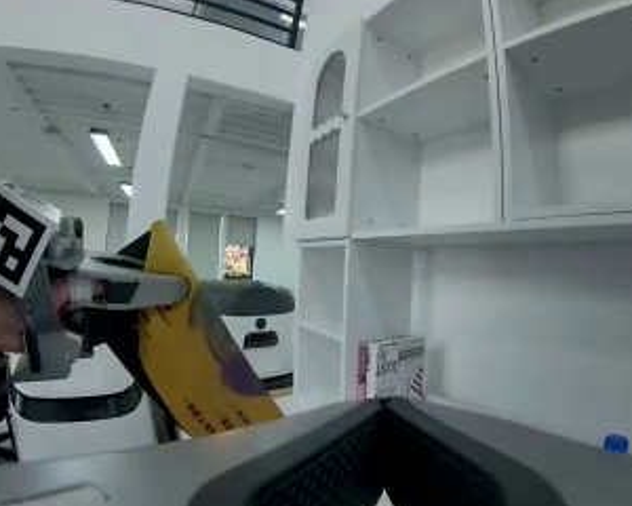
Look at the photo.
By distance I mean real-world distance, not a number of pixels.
the spot at <483, 43> / the spot at <228, 7> distance ... 2345 mm
farther target (the spot at <397, 287>, the spot at <230, 108>) ... the spot at <230, 108>
3D distance between the spot at <559, 220> and the spot at <451, 270> ... 487 mm
camera depth of the spot at <451, 270> ... 820 mm
the spot at <483, 43> camera range ... 684 mm
the spot at <405, 110> range from camera ... 703 mm
depth order the spot at <228, 7> vs the spot at <559, 220> - farther ... the spot at <228, 7>
3D dist the spot at <405, 110> to the spot at <397, 287> ... 459 mm
